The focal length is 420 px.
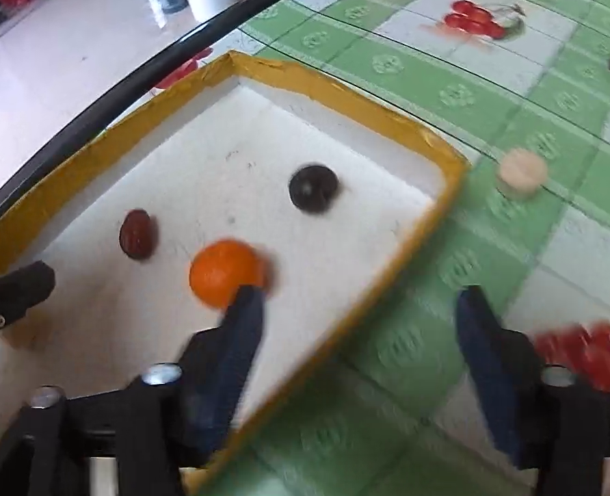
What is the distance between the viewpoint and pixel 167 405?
7.6 centimetres

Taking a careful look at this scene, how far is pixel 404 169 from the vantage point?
21.1 cm

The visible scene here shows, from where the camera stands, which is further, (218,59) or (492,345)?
(218,59)

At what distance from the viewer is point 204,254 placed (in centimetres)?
19.2

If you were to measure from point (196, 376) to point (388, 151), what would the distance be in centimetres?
16.4

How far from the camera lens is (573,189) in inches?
7.90

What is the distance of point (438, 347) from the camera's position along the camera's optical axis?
0.18 m

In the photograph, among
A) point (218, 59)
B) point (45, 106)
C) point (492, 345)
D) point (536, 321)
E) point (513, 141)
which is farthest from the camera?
point (45, 106)

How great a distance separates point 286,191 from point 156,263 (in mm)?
84

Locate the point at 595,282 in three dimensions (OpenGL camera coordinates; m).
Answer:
(0.144, -0.023, -0.174)

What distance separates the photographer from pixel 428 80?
0.850ft

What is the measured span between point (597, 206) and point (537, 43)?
15.7 centimetres

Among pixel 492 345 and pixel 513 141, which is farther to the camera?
pixel 513 141

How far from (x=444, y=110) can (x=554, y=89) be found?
8.7 cm

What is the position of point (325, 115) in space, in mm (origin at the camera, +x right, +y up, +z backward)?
(11, 76, -232)

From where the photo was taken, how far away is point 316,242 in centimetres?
21.4

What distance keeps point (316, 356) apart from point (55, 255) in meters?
0.19

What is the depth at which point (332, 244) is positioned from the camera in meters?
0.21

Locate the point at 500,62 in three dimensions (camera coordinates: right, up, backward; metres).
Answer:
(0.141, 0.132, -0.259)

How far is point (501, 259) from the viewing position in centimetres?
19.2

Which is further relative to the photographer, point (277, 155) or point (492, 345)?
point (277, 155)

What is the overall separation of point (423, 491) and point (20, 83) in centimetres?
257.8

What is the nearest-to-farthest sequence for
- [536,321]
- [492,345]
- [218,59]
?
[492,345] < [536,321] < [218,59]
